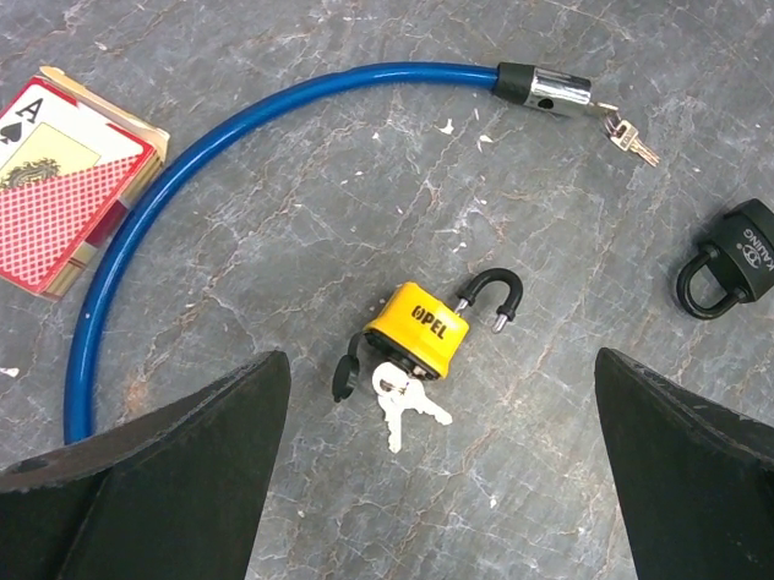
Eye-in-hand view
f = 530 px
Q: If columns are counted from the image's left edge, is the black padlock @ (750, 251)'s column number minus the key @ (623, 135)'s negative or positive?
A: Positive.
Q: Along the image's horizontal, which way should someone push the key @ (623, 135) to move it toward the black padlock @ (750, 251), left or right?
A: Right.
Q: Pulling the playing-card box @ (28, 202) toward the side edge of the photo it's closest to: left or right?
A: Left.
